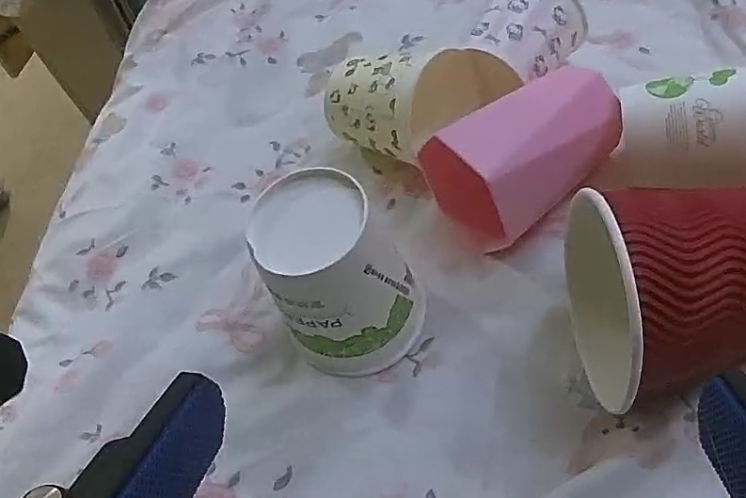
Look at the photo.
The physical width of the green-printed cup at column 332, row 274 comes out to 5.6 centimetres.
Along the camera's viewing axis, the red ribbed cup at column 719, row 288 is 18.4 centimetres out.
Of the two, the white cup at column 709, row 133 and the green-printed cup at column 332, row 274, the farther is the white cup.
